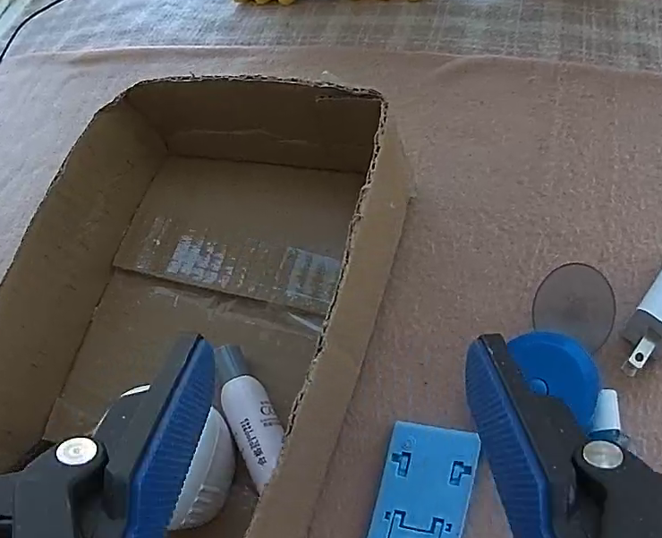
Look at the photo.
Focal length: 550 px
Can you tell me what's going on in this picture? A gripper with two blue-padded fingers is over a pinkish cloth, with an open cardboard box holding a couple of white items on the left and several small blue, clear and white objects on the right.
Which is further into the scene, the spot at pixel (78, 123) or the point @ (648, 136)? the spot at pixel (78, 123)
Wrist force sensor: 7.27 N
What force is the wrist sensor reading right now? The wrist sensor reads 7.27 N.
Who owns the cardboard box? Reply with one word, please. Unknown
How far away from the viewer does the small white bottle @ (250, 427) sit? 218 mm
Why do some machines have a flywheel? A flywheel stores rotational energy and helps keep the machine turning at a steady speed.
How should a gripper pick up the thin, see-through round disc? Gently, by its edges.
